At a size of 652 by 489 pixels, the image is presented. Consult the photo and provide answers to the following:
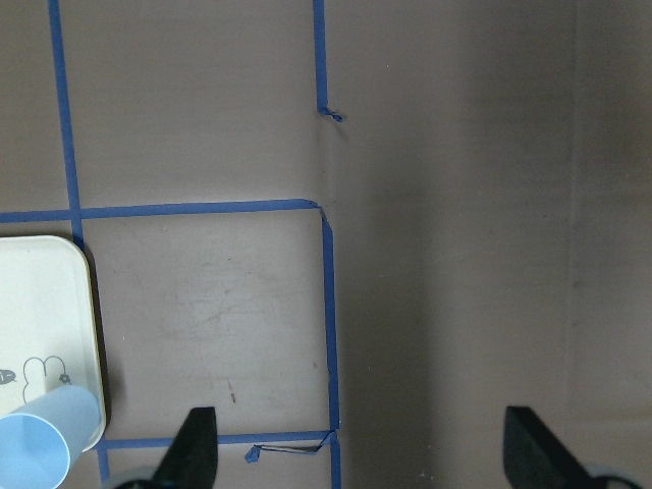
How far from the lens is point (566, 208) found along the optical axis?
0.457m

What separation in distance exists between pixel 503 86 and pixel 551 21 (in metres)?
0.071

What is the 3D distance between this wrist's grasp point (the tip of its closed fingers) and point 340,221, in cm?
30.6

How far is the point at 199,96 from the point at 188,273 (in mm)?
168

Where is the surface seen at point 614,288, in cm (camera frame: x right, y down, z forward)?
(28.5, 4.2, 47.0)

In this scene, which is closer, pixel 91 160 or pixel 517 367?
pixel 91 160

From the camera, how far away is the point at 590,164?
1.482ft

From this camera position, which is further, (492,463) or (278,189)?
(492,463)

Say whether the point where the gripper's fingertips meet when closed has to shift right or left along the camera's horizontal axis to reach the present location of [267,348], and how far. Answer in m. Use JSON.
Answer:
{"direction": "left", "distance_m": 0.074}

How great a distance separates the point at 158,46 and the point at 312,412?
0.381 metres

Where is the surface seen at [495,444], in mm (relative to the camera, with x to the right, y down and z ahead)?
(174, 206, 491)

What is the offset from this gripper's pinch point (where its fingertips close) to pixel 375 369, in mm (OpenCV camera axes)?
(35, 67, 317)

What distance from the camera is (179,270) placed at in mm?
459

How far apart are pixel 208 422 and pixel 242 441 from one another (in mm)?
386

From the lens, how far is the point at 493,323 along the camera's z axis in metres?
0.472

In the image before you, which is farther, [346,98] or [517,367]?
[517,367]

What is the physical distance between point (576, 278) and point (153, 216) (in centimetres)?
41.7

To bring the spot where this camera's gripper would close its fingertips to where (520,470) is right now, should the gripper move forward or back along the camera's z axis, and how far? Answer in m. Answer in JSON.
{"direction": "back", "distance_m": 0.026}

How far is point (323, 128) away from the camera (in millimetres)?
442

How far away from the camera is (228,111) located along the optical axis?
439 mm

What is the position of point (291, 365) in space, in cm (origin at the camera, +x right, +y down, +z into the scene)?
(-3.7, 11.9, 47.5)

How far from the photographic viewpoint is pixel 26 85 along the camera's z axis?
0.432 meters

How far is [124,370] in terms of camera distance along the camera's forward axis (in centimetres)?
47.3

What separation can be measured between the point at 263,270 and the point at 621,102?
1.234ft

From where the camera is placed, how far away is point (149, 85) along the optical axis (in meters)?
0.434
